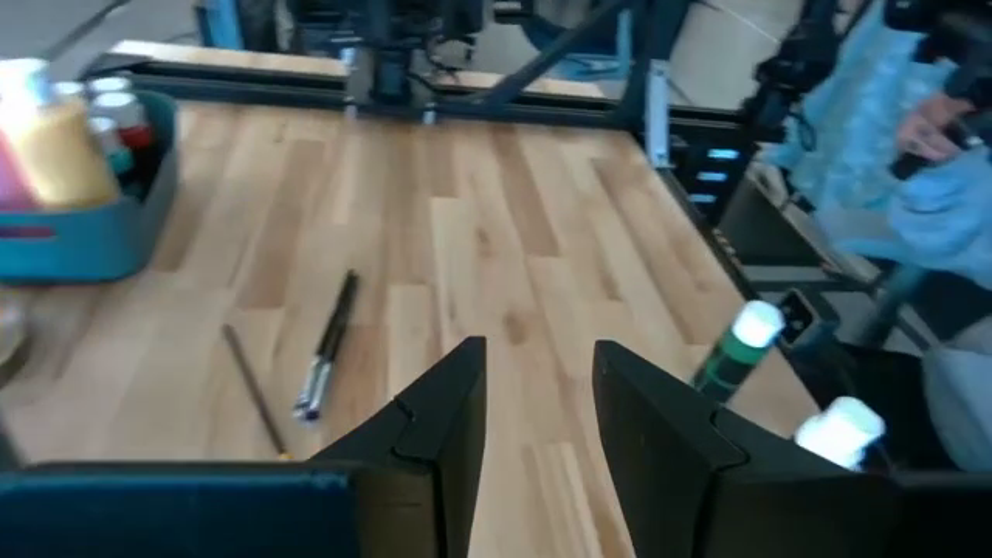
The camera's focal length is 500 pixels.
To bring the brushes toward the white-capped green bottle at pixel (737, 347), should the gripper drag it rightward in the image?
Yes
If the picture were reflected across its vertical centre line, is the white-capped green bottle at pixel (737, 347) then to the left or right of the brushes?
Left
